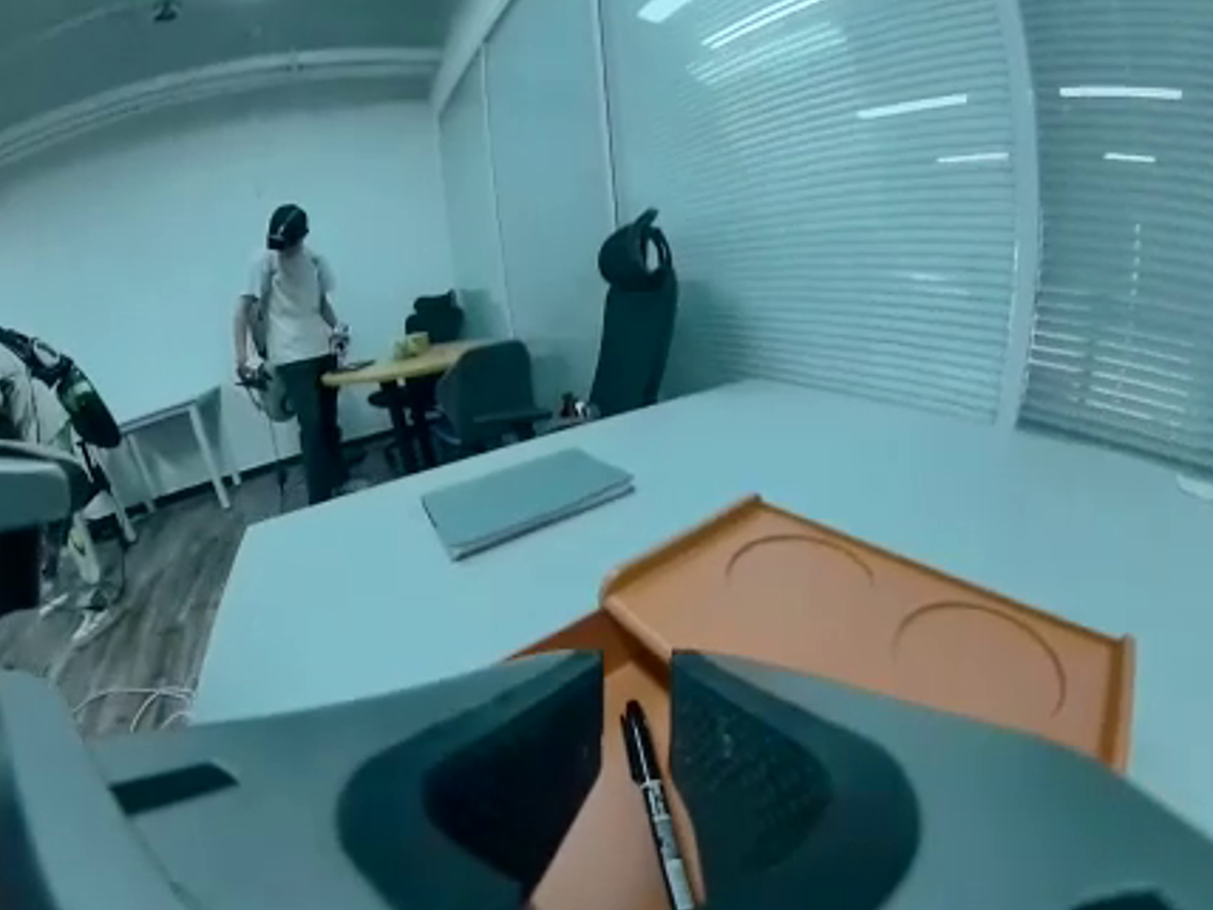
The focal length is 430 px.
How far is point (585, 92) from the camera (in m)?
1.22
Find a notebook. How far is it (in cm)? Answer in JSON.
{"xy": [486, 511], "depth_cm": 45.0}
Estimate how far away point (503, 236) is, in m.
2.08
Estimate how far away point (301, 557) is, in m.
0.40
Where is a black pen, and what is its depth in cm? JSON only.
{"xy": [641, 758], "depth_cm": 18.8}
